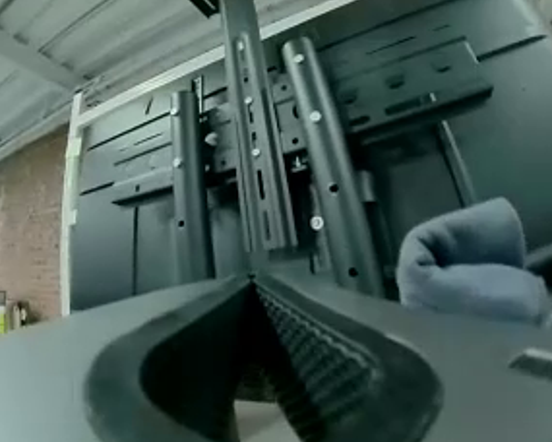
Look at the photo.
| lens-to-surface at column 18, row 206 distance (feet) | 7.7 |
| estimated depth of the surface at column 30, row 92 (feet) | 6.7 |
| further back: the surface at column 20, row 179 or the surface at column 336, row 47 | surface at column 20, row 179 |
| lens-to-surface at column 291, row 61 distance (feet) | 1.1 |
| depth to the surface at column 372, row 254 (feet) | 1.0 |
